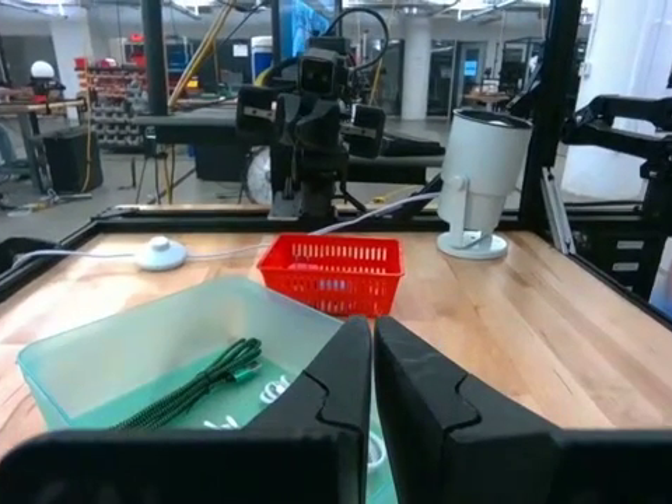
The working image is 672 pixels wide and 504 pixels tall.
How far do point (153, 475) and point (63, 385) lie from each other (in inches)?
12.21

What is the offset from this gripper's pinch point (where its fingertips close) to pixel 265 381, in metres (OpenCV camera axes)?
(-0.060, 0.073, 0.215)

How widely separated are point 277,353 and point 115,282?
8.03 inches

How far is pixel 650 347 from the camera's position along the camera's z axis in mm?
360

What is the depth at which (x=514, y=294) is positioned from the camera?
1.419 feet

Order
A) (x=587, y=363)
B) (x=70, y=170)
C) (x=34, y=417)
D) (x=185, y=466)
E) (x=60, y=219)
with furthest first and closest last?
1. (x=70, y=170)
2. (x=60, y=219)
3. (x=587, y=363)
4. (x=34, y=417)
5. (x=185, y=466)

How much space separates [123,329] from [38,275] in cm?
22.9

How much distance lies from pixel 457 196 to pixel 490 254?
0.292ft

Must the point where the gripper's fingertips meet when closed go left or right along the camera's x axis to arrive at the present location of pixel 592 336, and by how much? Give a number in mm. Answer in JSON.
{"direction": "right", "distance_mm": 201}

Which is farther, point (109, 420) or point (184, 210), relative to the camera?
point (184, 210)

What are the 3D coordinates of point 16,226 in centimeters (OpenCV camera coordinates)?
(-181.0, -14.7, 251.8)

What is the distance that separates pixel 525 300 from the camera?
0.421 m

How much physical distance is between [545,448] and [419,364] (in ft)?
0.137

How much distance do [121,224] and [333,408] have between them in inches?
23.67

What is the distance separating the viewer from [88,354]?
30.5 centimetres

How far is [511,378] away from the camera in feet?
1.059

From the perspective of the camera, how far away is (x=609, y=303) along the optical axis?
426mm

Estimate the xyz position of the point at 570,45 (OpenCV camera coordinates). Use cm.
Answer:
(33.2, -29.3, 64.3)

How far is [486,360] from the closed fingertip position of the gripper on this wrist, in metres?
0.261

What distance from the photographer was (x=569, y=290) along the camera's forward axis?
44.1 cm

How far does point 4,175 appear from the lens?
3219mm

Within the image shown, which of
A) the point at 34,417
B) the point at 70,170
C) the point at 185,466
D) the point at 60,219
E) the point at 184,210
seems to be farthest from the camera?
the point at 70,170

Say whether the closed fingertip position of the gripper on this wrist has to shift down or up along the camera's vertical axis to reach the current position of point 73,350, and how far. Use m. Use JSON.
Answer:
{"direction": "down", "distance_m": 0.046}

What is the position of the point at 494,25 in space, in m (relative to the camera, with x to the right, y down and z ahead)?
(1.054, -1.503, 3.014)

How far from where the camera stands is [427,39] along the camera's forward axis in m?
3.002

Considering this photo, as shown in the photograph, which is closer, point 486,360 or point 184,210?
point 486,360

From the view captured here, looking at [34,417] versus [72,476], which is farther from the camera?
[34,417]
